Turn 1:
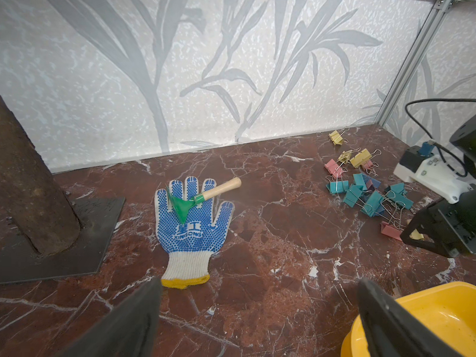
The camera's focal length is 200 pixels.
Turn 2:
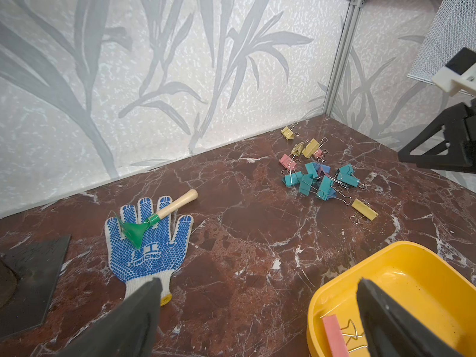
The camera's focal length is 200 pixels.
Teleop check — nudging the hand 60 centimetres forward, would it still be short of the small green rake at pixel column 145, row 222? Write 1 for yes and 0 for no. 0
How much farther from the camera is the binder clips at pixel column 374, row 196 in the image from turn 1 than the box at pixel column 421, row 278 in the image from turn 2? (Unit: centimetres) 11.0 centimetres
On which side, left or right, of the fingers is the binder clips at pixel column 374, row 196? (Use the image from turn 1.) right
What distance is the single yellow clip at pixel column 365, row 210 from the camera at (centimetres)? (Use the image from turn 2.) 45.4 centimetres
